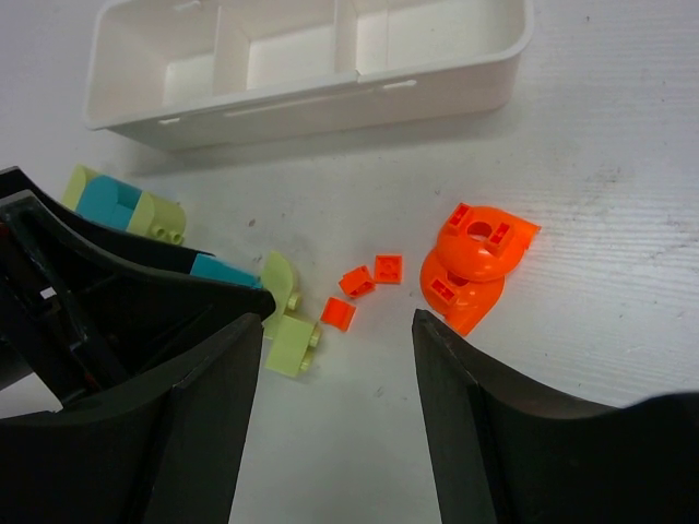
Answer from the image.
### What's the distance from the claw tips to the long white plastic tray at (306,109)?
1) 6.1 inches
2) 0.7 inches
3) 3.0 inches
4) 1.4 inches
1) 6.1 inches

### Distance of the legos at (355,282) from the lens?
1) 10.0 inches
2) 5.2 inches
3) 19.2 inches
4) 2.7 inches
1) 10.0 inches

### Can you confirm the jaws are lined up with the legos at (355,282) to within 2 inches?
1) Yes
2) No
2) No

